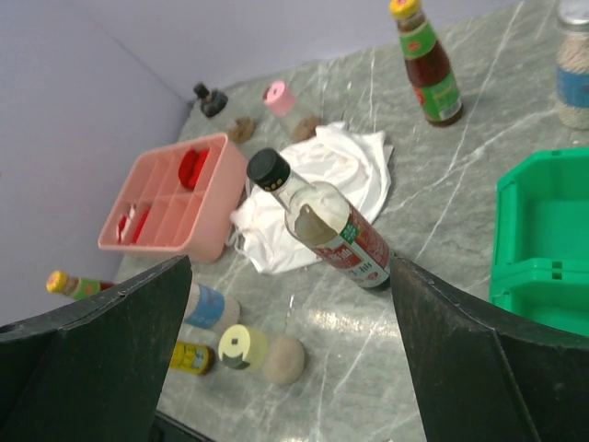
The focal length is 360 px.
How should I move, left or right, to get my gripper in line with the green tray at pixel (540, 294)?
My answer: right.
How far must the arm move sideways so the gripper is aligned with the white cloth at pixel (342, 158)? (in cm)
About 6.6cm to the right.
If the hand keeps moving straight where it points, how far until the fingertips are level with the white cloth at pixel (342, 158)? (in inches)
Approximately 13.9in.
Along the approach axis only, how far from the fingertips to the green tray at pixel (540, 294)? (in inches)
I'd say 3.0in.
